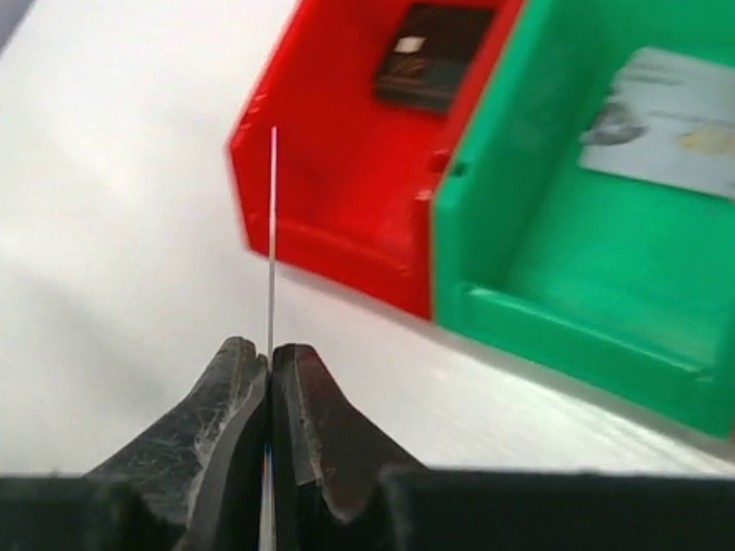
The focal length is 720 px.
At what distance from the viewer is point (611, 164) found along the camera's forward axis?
344 millimetres

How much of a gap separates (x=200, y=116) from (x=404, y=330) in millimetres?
226

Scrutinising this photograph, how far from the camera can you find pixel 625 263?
33.0 cm

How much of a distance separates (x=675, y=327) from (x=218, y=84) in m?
0.328

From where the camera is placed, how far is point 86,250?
1.621 ft

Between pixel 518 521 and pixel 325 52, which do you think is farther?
pixel 325 52

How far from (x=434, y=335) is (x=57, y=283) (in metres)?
0.288

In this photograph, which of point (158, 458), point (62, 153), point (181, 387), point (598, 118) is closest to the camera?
point (158, 458)

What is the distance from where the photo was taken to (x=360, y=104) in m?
0.410

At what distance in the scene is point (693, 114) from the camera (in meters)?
0.334

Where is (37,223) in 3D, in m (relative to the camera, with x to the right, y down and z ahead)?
(-0.254, -0.040, 0.530)

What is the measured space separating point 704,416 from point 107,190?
1.319ft

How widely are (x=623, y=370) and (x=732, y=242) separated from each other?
81mm

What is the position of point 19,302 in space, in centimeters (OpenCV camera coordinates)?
(-25.8, 2.0, 50.8)

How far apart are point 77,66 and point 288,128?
299mm

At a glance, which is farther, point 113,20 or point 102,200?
point 113,20

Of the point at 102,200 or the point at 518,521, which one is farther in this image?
the point at 102,200

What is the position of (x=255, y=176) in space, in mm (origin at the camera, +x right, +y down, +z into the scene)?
(-58, -51, 366)

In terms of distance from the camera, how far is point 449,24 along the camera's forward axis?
1.277ft

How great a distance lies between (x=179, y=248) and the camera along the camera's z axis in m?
0.454

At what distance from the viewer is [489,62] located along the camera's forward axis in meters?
0.305

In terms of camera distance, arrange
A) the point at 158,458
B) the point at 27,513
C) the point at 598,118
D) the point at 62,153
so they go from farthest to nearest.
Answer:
the point at 62,153 → the point at 598,118 → the point at 158,458 → the point at 27,513

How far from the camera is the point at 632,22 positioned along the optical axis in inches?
13.29
